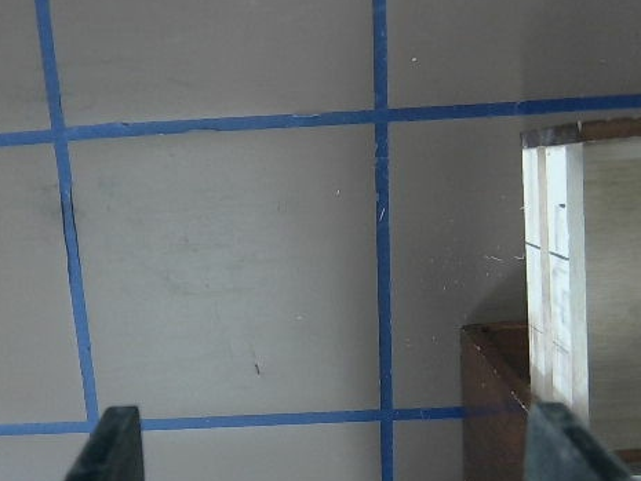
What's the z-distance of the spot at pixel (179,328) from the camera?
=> about 50.1 cm
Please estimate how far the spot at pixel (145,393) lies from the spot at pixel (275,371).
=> about 10.6 cm
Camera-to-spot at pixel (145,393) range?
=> about 51.0 cm
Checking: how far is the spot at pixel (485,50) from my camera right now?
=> about 47.0 cm
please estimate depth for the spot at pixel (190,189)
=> about 48.1 cm
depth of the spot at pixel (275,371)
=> about 50.9 cm
